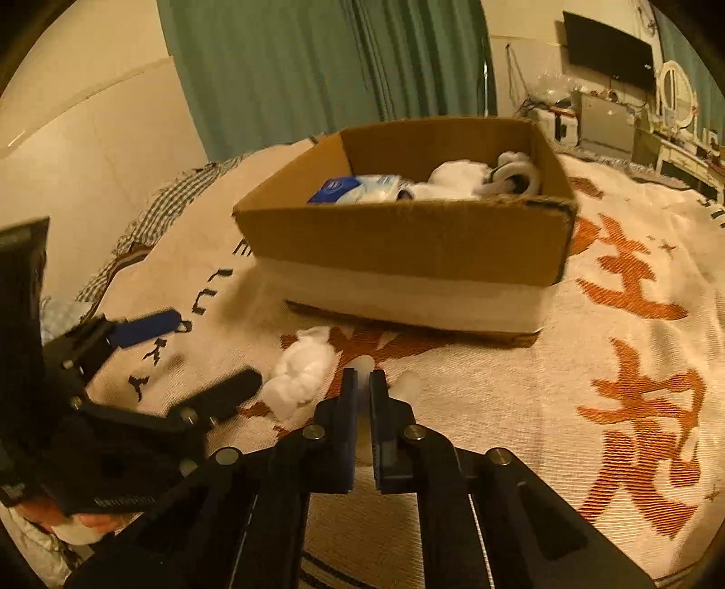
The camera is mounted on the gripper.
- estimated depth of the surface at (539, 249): 10.9 centimetres
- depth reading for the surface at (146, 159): 55.0 centimetres
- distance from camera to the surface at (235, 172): 44.3 centimetres
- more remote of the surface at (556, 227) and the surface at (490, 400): the surface at (490, 400)
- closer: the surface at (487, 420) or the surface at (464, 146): the surface at (487, 420)
